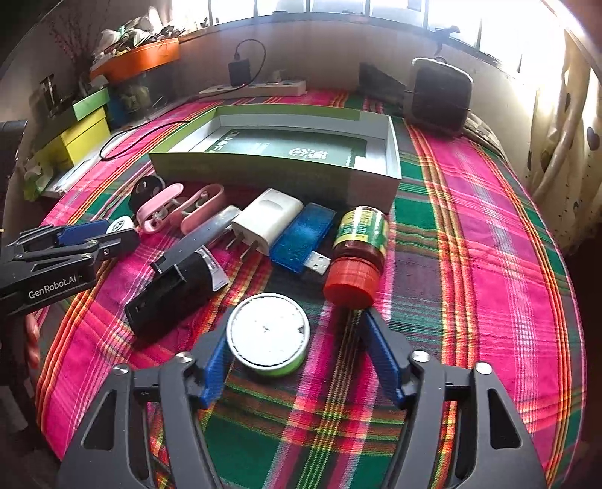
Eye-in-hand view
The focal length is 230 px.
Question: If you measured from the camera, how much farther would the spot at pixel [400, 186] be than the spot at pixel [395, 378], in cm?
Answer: Depth difference is 13.3 centimetres.

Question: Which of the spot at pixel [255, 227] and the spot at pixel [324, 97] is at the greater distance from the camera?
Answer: That's the spot at pixel [324, 97].

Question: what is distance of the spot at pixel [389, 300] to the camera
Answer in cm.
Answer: Its depth is about 12.9 centimetres.

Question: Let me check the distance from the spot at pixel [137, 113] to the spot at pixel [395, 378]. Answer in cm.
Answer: It comes to 74.5 centimetres.

